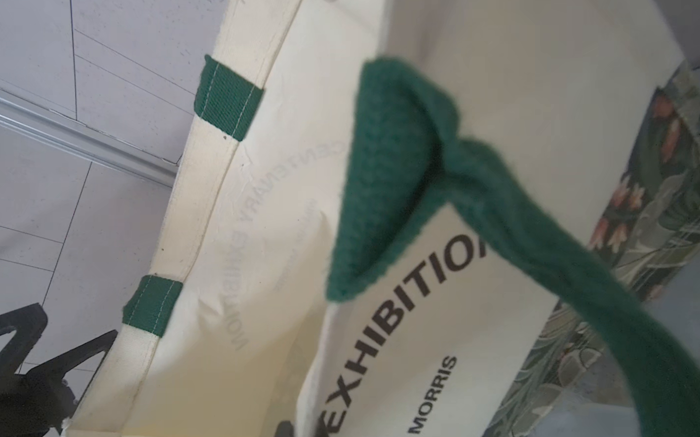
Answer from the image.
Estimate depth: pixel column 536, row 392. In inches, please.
6.6 in
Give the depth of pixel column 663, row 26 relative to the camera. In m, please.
0.141 m
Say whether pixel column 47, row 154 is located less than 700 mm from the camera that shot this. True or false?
true
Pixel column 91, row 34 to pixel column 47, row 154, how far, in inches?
8.6 in
